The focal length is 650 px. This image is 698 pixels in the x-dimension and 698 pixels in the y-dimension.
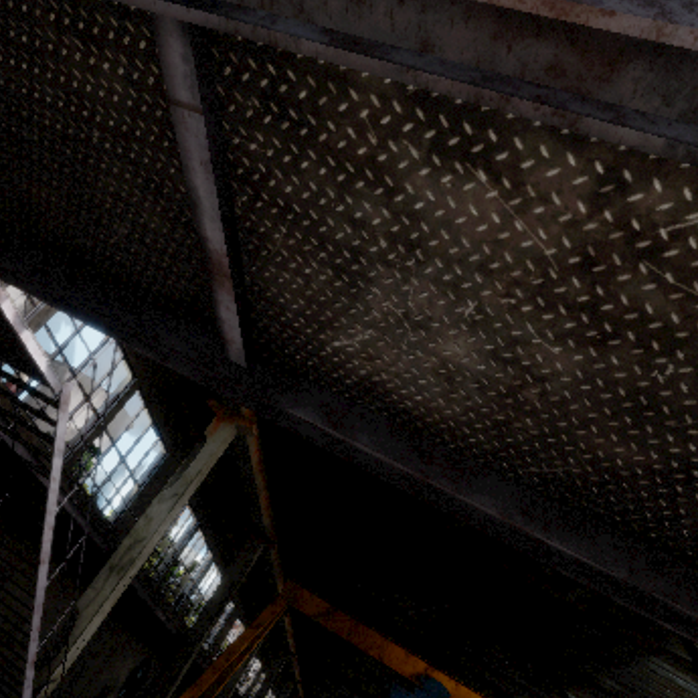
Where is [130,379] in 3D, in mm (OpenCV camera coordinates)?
(-5355, 737, 15175)

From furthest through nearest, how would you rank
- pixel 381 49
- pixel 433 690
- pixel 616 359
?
pixel 433 690, pixel 616 359, pixel 381 49

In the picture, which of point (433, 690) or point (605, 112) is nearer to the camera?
point (605, 112)

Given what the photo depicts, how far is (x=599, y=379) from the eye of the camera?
2149 mm

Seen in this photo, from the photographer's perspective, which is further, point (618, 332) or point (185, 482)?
point (185, 482)

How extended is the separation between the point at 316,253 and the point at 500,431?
102 cm

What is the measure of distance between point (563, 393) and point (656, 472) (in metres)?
0.43

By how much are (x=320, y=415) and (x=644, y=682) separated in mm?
19764

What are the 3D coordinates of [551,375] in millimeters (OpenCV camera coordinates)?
(653, 88, 2243)

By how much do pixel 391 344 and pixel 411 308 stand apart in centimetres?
26

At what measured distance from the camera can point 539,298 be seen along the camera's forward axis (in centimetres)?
201

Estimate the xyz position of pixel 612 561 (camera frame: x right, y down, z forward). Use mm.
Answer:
(1013, 837, 2689)

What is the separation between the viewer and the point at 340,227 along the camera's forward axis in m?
2.19

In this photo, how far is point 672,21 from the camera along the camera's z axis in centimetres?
117

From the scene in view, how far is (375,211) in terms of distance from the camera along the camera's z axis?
6.75 feet

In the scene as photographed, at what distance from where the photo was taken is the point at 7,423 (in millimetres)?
8131

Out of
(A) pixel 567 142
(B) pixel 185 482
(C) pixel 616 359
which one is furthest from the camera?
(B) pixel 185 482

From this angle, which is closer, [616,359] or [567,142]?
[567,142]

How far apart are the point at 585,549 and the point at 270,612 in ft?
58.8

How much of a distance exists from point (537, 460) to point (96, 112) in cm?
217

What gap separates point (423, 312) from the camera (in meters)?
2.31

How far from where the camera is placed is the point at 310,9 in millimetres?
1513

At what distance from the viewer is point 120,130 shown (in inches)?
93.0
